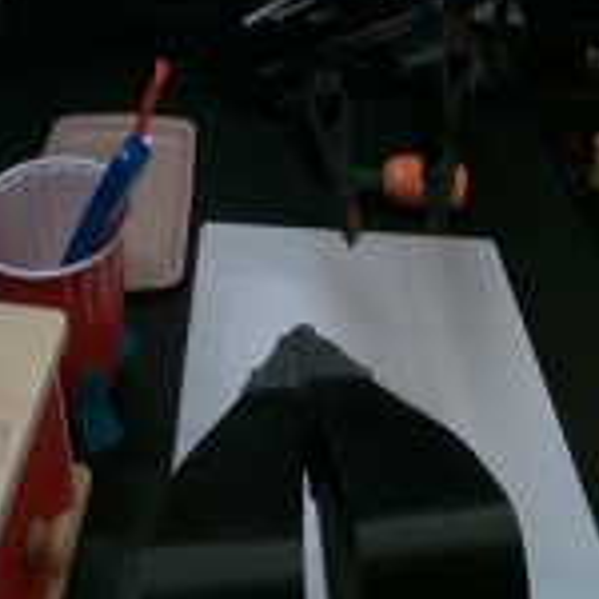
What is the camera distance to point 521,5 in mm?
862

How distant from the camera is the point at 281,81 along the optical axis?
344 mm

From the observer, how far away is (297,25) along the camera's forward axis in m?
0.330

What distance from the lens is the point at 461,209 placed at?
0.646 metres
